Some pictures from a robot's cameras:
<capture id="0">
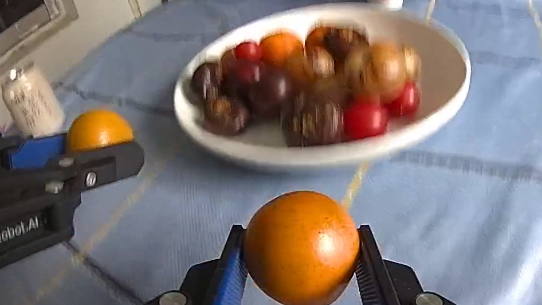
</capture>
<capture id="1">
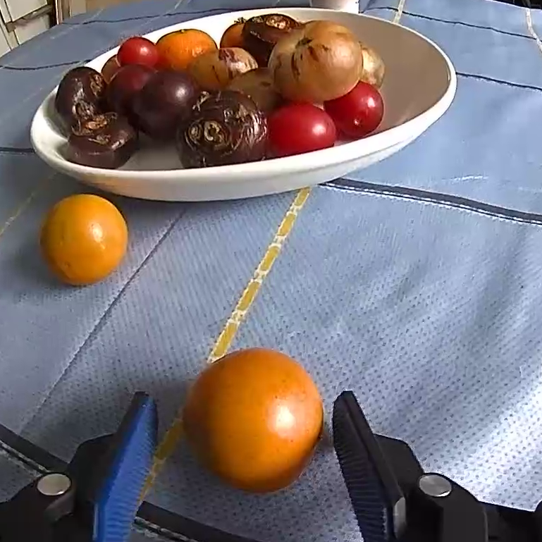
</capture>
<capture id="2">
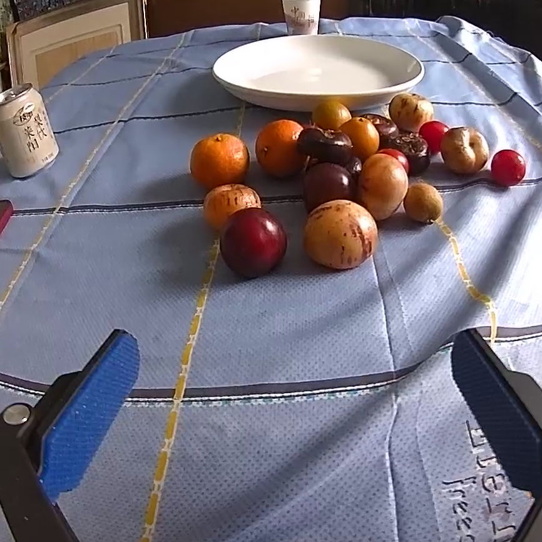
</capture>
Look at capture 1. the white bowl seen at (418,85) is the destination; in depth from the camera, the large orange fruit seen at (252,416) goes farther
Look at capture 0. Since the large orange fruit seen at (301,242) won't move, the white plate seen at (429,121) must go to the left in the image to meet it.
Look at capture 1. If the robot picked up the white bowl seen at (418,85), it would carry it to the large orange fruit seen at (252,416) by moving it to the left in the frame.
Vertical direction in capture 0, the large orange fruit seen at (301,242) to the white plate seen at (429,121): up.
